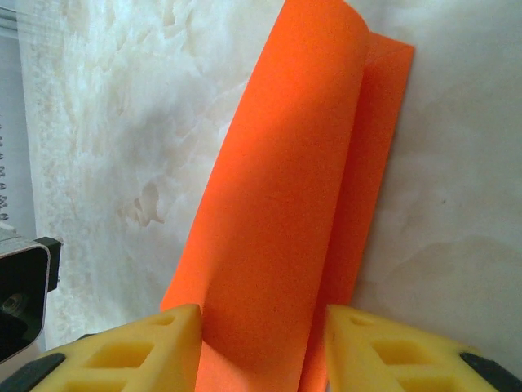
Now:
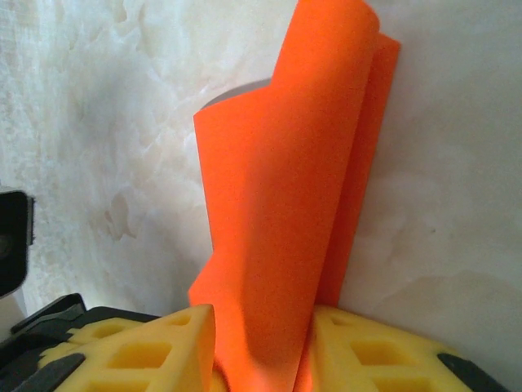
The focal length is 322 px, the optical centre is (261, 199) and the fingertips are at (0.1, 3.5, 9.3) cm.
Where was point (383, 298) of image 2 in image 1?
[397, 265]
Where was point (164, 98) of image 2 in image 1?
[203, 92]
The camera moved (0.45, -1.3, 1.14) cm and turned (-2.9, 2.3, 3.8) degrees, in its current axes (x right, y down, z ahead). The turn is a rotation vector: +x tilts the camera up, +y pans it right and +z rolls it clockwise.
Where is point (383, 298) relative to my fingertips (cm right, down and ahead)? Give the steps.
In image 1: (397, 265)
Lens distortion: small
Corrected for the turn = (397, 265) rotated by (2.9, -2.3, -3.8) degrees = (384, 239)
Shift in y = 239 - 298 = -59 px
Pixels from centre = 239 - 199 = 40 px
Depth = (focal length · move down - pixels from centre · move ahead) / shift = (322 · (-1.3) - 40 · 1.14) / (-59) = (-418.6 - 45.6) / (-59) = -464.2 / (-59) = 7.9 cm
Right of the camera = (x - centre x) · depth / focal length = (383 - 261) · 7.9 / 322 = 3.0 cm
Down from the camera = (y - centre y) · depth / focal length = (298 - 199) · 7.9 / 322 = 2.4 cm
Offset = (right, down, depth) - fingertips = (3.0, 2.4, 7.9) - (0.1, 3.5, 9.3) = (2.9, -1.1, -1.4) cm
Between the fingers? maybe
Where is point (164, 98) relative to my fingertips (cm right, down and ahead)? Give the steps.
In image 1: (203, 92)
Lens distortion: small
Corrected for the turn = (203, 92) rotated by (2.9, -2.3, -3.8) degrees = (181, 77)
Shift in y = 77 - 98 = -21 px
Pixels from centre = 77 - 199 = -122 px
Depth = (focal length · move down - pixels from centre · move ahead) / shift = (322 · (-1.3) - (-122) · 1.14) / (-21) = (-418.6 - (-139.08)) / (-21) = -279.52 / (-21) = 13.3 cm
Right of the camera = (x - centre x) · depth / focal length = (164 - 261) · 13.3 / 322 = -4.0 cm
Down from the camera = (y - centre y) · depth / focal length = (98 - 199) · 13.3 / 322 = -4.2 cm
Offset = (right, down, depth) - fingertips = (-4.0, -4.2, 13.3) - (0.1, 3.5, 9.3) = (-4.1, -7.7, 4.0) cm
Between the fingers? no
